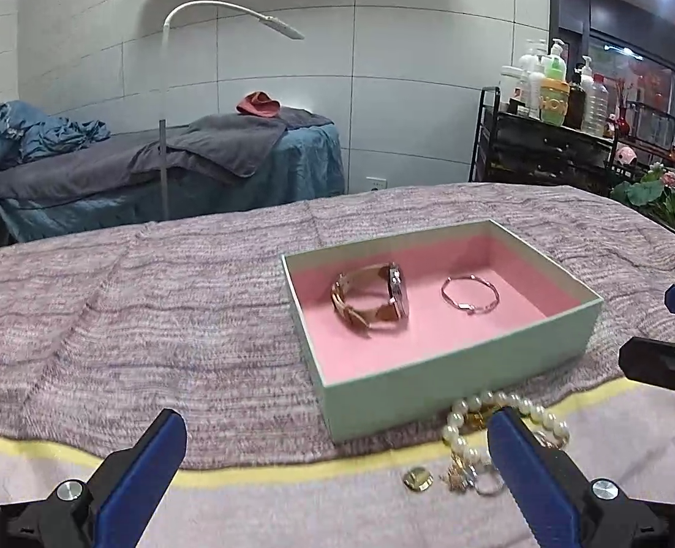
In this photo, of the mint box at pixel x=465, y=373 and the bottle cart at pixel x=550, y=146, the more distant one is the bottle cart.
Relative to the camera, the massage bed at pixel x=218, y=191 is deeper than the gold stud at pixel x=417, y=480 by 27.8 in.
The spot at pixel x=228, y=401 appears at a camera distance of 8.9 in.
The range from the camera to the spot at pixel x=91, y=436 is 7.2 in.
